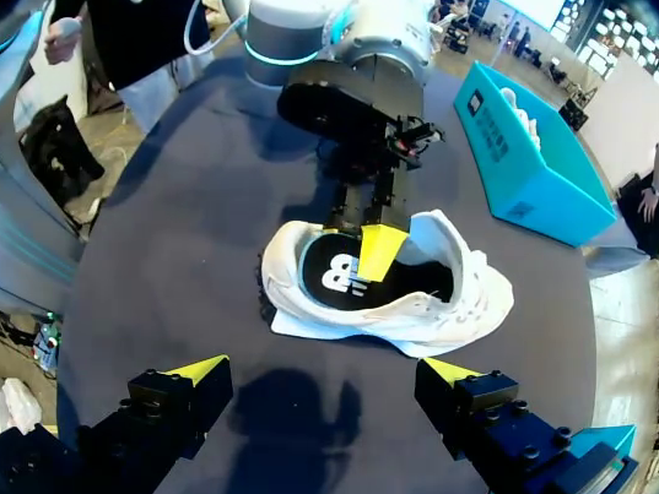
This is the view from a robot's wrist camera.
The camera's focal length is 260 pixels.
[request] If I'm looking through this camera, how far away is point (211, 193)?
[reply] 32.8 cm
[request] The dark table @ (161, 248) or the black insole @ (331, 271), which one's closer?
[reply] The black insole
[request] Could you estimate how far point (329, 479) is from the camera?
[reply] 19.1 cm
